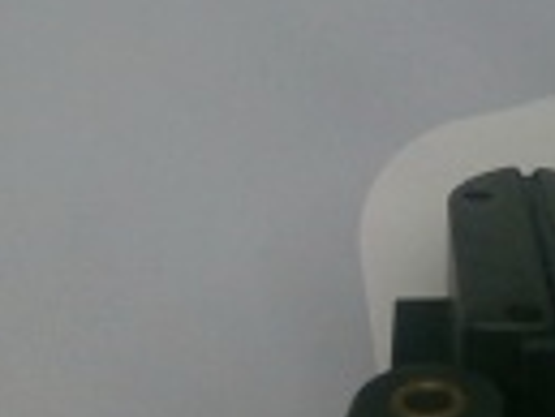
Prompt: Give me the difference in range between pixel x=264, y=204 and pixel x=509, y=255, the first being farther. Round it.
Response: 7cm.

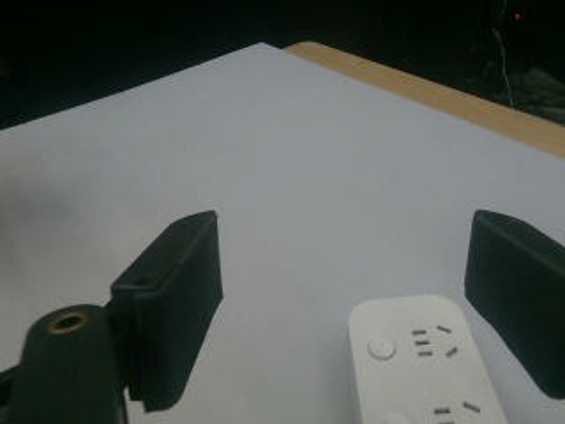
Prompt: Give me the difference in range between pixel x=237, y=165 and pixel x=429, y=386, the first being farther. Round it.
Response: 21cm.

